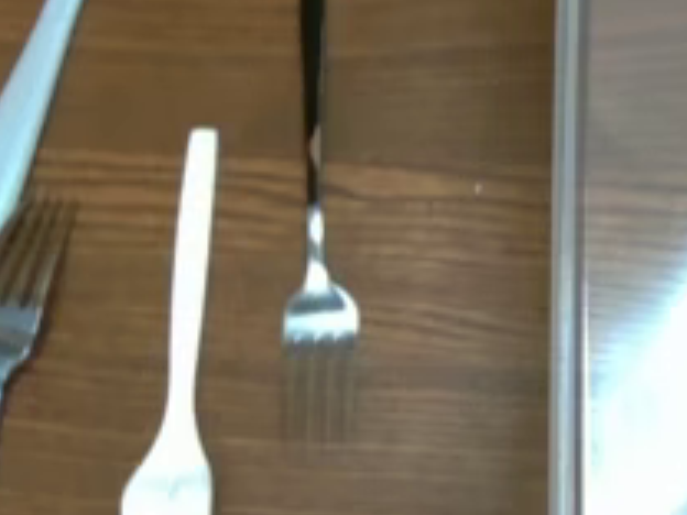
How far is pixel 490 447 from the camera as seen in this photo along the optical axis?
0.351m

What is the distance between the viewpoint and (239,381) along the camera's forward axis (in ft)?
1.210

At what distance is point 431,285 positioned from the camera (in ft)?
1.209

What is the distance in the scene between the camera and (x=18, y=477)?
0.371 m

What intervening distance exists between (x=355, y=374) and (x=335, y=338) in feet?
0.046

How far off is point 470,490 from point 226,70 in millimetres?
173

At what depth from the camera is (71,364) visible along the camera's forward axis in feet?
1.242

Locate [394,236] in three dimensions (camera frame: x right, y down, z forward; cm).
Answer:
(1.9, -0.8, 37.5)

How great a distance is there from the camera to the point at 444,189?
377mm

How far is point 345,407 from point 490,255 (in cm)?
7.0

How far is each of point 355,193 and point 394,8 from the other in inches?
2.89

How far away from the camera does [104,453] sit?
1.210ft

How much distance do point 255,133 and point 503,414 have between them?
0.434 feet

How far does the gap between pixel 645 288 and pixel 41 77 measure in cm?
22.5

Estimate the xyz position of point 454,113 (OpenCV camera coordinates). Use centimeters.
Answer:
(4.0, -5.2, 38.5)

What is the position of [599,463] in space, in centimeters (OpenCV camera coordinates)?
(8.3, 6.8, 34.4)

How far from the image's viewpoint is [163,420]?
0.368m

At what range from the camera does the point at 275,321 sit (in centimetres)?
37.3
